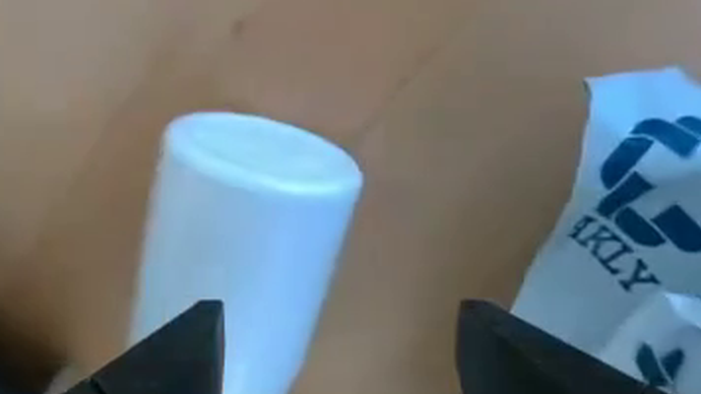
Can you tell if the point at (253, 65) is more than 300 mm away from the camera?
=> no
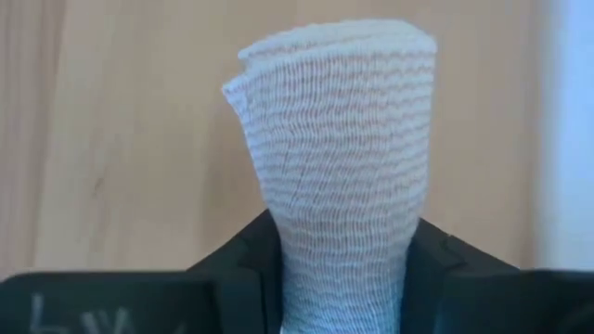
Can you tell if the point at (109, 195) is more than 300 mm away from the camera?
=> no
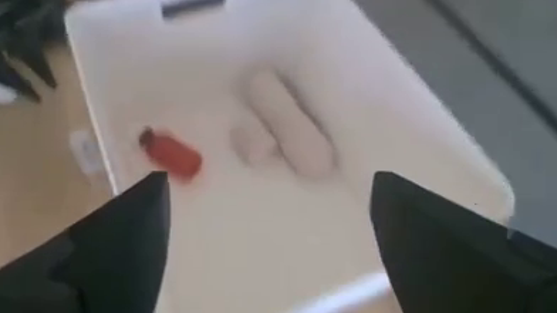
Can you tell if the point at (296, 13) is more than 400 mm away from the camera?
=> yes
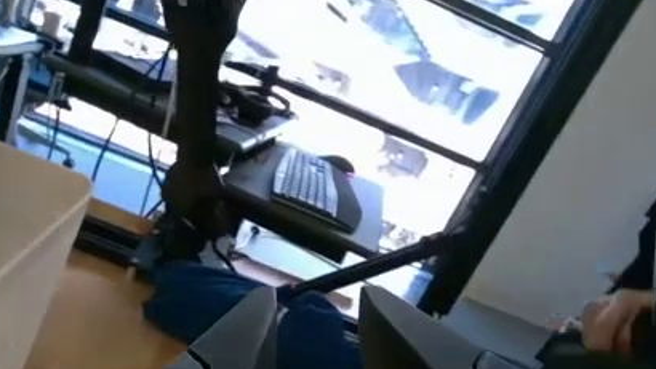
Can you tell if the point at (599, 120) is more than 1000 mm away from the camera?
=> yes
